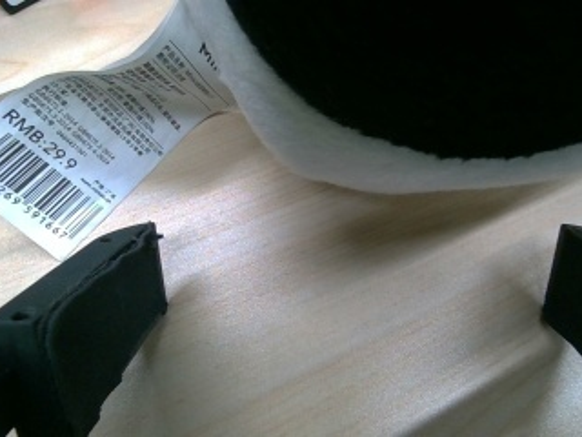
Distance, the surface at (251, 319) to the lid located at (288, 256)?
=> not found
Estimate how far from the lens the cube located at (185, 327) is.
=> not found
What's the distance from my viewpoint to the surface at (390, 239)?
=> 104 millimeters
What is the distance between the surface at (11, 159) and the paper barcode tag located at (70, 137), measured point to point?
=> 14 millimeters
